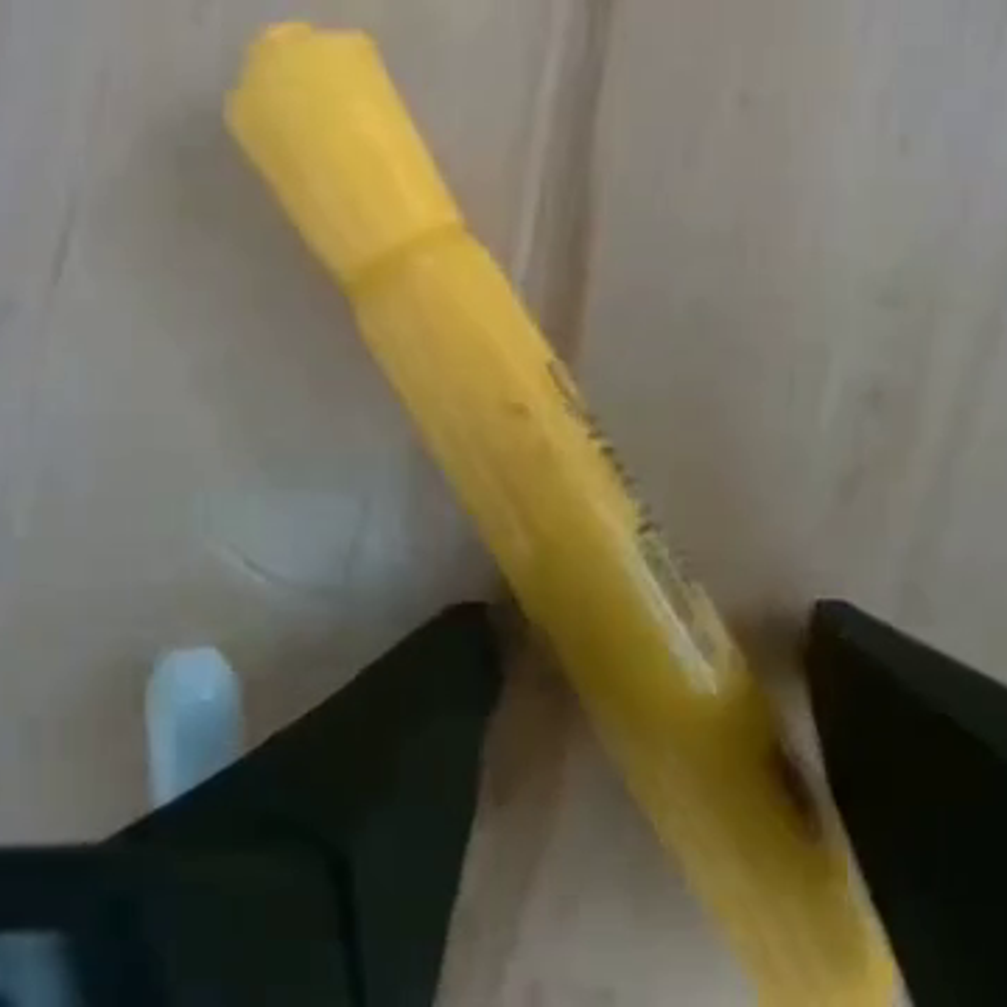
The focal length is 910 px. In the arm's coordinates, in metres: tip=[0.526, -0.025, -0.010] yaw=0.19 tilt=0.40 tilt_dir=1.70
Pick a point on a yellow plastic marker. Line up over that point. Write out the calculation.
Yellow plastic marker: at (496, 479)
Spot straight below the gripper: (662, 653)
Error right in the image ≈ -0.019 m
Error up in the image ≈ 0.019 m
Image right, in the arm's axes = (cos(yaw), sin(yaw)) = (cos(0.19), sin(0.19)) = (0.982, 0.189)
Image up, in the arm's axes = (-sin(yaw), cos(yaw)) = (-0.189, 0.982)
Move = error right × image right + error up × image up = -0.019 × (0.982, 0.189) + 0.019 × (-0.189, 0.982) = (-0.022, 0.015) m
Target = tip + move = (0.526, -0.025) + (-0.022, 0.015) = (0.504, -0.010) m
Length of the move = √((-0.022)² + 0.015²) = 0.027 m
Lined up already (within 0.02 m)? 0.027 ≥ 0.02, so no
